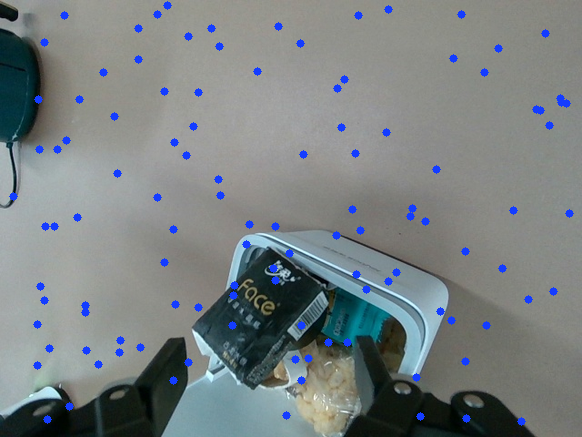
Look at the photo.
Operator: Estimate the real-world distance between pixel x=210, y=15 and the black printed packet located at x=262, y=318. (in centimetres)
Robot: About 40.8 cm
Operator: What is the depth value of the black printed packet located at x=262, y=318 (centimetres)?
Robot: About 20.3 cm
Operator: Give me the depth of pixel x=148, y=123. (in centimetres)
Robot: About 51.5 cm
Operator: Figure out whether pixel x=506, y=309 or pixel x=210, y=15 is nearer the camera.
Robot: Pixel x=506, y=309
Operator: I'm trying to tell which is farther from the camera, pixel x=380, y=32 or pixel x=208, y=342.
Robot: Pixel x=380, y=32
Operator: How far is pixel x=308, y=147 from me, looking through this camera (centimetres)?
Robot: About 37.2 cm
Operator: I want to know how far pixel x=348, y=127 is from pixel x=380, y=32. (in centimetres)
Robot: About 9.1 cm
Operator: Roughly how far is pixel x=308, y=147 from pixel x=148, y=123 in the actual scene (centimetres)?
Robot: About 27.8 cm
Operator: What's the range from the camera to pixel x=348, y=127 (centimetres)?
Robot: About 34.7 cm
